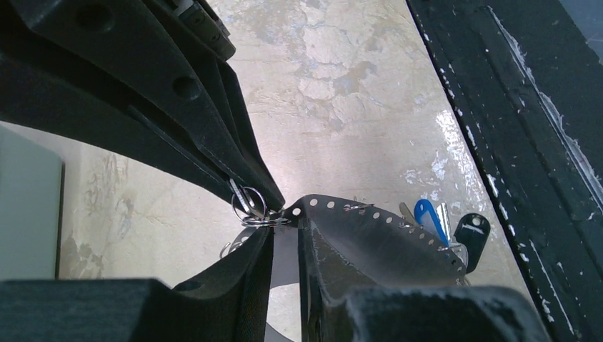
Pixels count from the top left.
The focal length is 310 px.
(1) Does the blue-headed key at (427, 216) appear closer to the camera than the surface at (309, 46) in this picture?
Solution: Yes
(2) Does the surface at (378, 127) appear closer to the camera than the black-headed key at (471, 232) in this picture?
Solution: No
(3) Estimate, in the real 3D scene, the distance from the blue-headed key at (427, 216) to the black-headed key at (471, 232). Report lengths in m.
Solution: 0.034 m
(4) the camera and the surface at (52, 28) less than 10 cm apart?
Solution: Yes
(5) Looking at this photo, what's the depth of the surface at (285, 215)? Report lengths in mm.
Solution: 150 mm
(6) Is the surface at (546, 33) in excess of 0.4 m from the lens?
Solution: No
